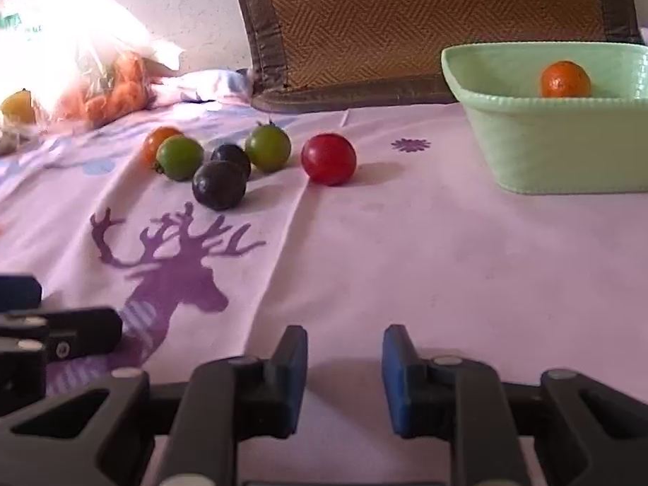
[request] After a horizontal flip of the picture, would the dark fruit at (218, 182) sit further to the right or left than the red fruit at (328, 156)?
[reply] right
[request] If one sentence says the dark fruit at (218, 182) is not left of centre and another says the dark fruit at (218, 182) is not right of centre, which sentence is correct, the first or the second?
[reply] the second
